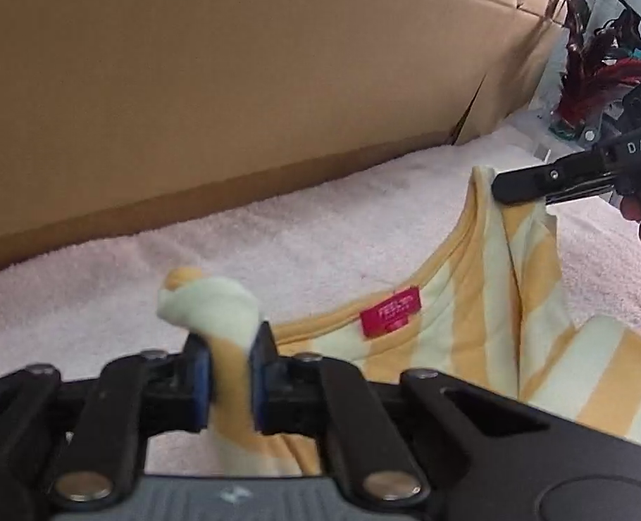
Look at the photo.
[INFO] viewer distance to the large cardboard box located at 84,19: 16.6 cm.
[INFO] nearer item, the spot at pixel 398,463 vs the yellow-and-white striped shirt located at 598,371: The spot at pixel 398,463.
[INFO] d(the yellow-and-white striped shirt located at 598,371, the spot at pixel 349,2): 24.1 cm.
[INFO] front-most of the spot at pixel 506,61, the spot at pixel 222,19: The spot at pixel 222,19.
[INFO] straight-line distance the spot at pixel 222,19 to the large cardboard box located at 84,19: 7.0 cm.
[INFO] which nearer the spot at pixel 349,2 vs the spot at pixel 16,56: The spot at pixel 16,56.
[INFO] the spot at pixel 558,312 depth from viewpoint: 26.2 cm.
